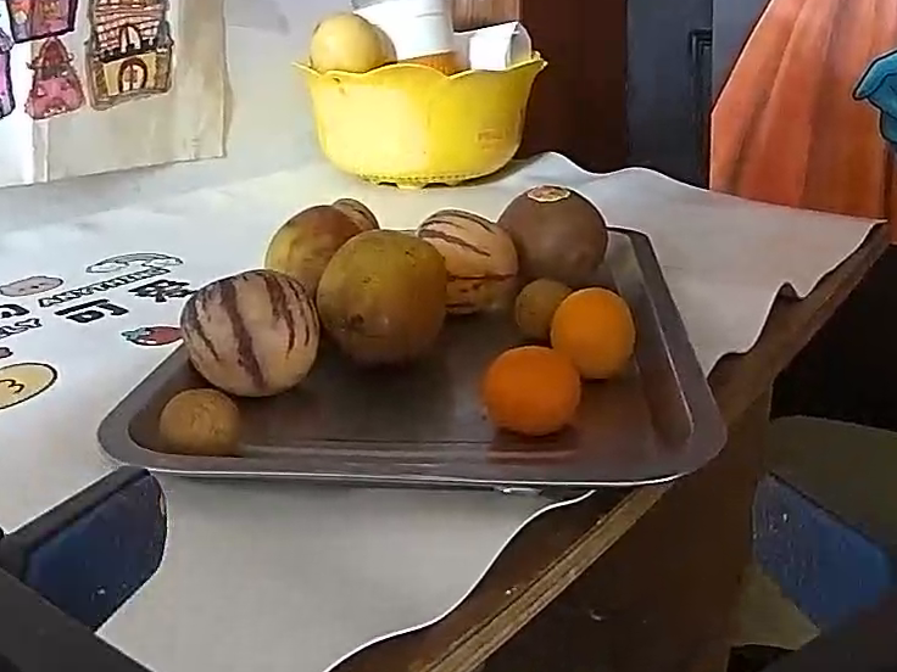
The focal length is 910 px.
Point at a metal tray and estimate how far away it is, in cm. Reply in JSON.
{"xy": [350, 425], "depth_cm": 32.2}
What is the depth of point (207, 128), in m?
0.733
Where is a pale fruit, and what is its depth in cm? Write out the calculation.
Location: (350, 40)
Edges: (311, 43), (391, 43)
Apparent size = 391 - 311 = 80 px
Real size: about 6.2 cm
Depth = focal length * real size / apparent size = 910 * 6.2 / 80 = 70.5 cm
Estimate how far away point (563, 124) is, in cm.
92.1
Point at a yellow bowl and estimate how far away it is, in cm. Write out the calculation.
Location: (397, 123)
Edges: (316, 127), (523, 117)
Apparent size = sqrt((523 - 316)^2 + (127 - 117)^2) = 207 px
Real size: about 16.8 cm
Depth = focal length * real size / apparent size = 910 * 16.8 / 207 = 73.9 cm
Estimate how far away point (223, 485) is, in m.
0.279
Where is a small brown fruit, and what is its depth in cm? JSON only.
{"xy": [201, 419], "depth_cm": 28.7}
